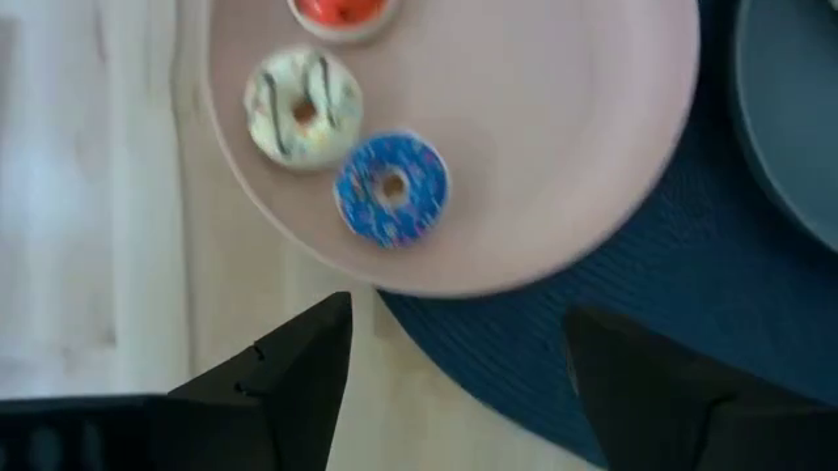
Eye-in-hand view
Input: Suppose the pink plate at (563, 156) gets flicked horizontally so it crosses the whole picture before leaving. Does it go left or right?
Output: Left.
Input: Say the pink plate at (563, 156) is blown leftward. Does it drift toward the edge or the middle of the image?
Output: The middle.
